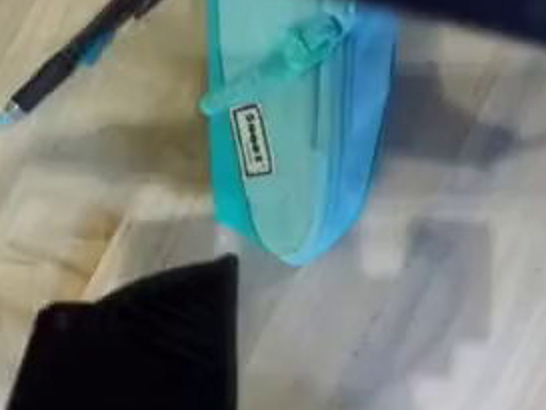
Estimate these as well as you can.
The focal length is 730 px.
**Question:** What depth does the camera see the bag at [295, 133] at?
**Answer:** 30.5 centimeters, roughly.

**Question:** From where this photo was taken, how far away is the pen at [97, 33]?
**Answer:** Depth: 36.3 centimeters.

**Question:** Which object lies further away from the lens, point [93, 207] or point [249, 21]?
**Answer:** Point [93, 207] is the more distant one.

**Question:** Tell me how far it is between the bag at [295, 133] and the pen at [97, 33].
**Answer:** Best guess: 12.7 centimeters.

**Question:** Estimate, in the real 3D scene, the distance from point [93, 207] to point [57, 231].
**Answer:** Straight line: 2.2 centimeters.

**Question:** Say the depth of point [57, 231].
**Answer:** 36.6 centimeters, roughly.

**Question:** Give me the direct distance from point [449, 351] to point [67, 121].
**Answer:** approx 23.1 centimeters

**Question:** Determine the distance from point [367, 119] to point [63, 121].
**Answer:** My estimate is 15.5 centimeters.

